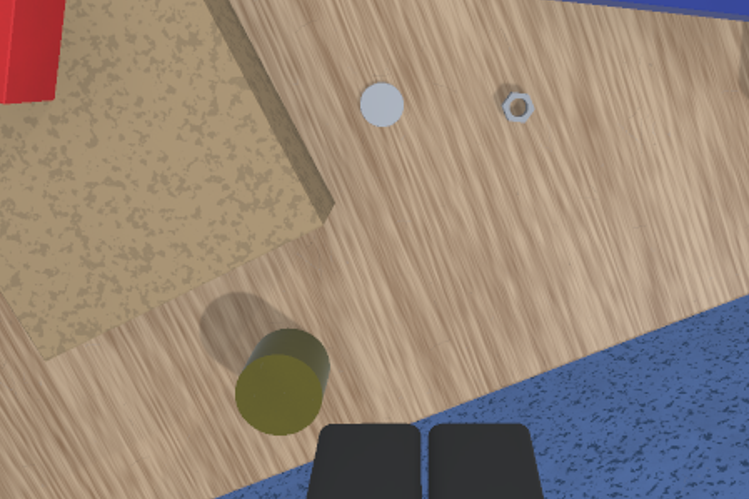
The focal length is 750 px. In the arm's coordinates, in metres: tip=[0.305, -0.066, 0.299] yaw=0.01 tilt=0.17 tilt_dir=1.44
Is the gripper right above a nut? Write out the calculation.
Nut: at (527, 107)
Spot straight below the gripper: (411, 190)
Error right in the image: about 0.053 m
Error up in the image: about 0.038 m
Image right, in the arm's axes = (cos(yaw), sin(yaw)) = (cos(0.01), sin(0.01)) = (1.000, 0.010)
Image up, in the arm's axes = (-sin(yaw), cos(yaw)) = (-0.010, 1.000)
Move = error right * image right + error up * image up = 0.053 * (1.000, 0.010) + 0.038 * (-0.010, 1.000) = (0.053, 0.039) m
New position = tip + move = (0.305, -0.066) + (0.053, 0.039) = (0.358, -0.027) m
Distance to move = sqrt(0.053^2 + 0.039^2) = 0.066 m
Lined up (within 0.02 m)? 0.066 >= 0.02, so no
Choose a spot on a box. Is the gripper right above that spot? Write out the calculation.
Box: at (132, 141)
Spot straight below the gripper: (411, 190)
Error right in the image: about -0.109 m
Error up in the image: about 0.028 m
Image right, in the arm's axes = (cos(yaw), sin(yaw)) = (cos(0.01), sin(0.01)) = (1.000, 0.010)
Image up, in the arm's axes = (-sin(yaw), cos(yaw)) = (-0.010, 1.000)
Move = error right * image right + error up * image up = -0.109 * (1.000, 0.010) + 0.028 * (-0.010, 1.000) = (-0.109, 0.027) m
New position = tip + move = (0.305, -0.066) + (-0.109, 0.027) = (0.196, -0.039) m
Distance to move = sqrt((-0.109)^2 + 0.027^2) = 0.112 m
Lined up (within 0.02 m)? 0.112 >= 0.02, so no
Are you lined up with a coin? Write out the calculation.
Coin: at (381, 104)
Spot straight below the gripper: (411, 190)
Error right in the image: about -0.014 m
Error up in the image: about 0.040 m
Image right, in the arm's axes = (cos(yaw), sin(yaw)) = (cos(0.01), sin(0.01)) = (1.000, 0.010)
Image up, in the arm's axes = (-sin(yaw), cos(yaw)) = (-0.010, 1.000)
Move = error right * image right + error up * image up = -0.014 * (1.000, 0.010) + 0.040 * (-0.010, 1.000) = (-0.014, 0.040) m
New position = tip + move = (0.305, -0.066) + (-0.014, 0.040) = (0.291, -0.026) m
Distance to move = sqrt((-0.014)^2 + 0.040^2) = 0.042 m
Lined up (within 0.02 m)? 0.042 >= 0.02, so no
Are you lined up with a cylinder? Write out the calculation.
Cylinder: at (282, 383)
Spot straight below the gripper: (411, 190)
Error right in the image: about -0.058 m
Error up in the image: about -0.081 m
Image right, in the arm's axes = (cos(yaw), sin(yaw)) = (cos(0.01), sin(0.01)) = (1.000, 0.010)
Image up, in the arm's axes = (-sin(yaw), cos(yaw)) = (-0.010, 1.000)
Move = error right * image right + error up * image up = -0.058 * (1.000, 0.010) + (-0.081) * (-0.010, 1.000) = (-0.057, -0.082) m
New position = tip + move = (0.305, -0.066) + (-0.057, -0.082) = (0.248, -0.148) m
Distance to move = sqrt((-0.057)^2 + (-0.082)^2) = 0.100 m
Lined up (within 0.02 m)? 0.100 >= 0.02, so no
